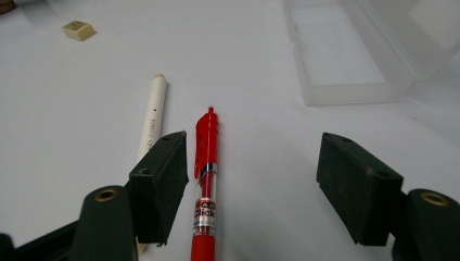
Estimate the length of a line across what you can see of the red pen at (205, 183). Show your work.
True size ≈ 1.0 cm
Edges: (197, 183), (215, 184)
Size in pixels = sqrt((215 - 197)^2 + (184 - 183)^2) = 18 px
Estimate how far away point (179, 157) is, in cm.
8.8
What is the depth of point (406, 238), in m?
0.061
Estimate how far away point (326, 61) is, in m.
0.215
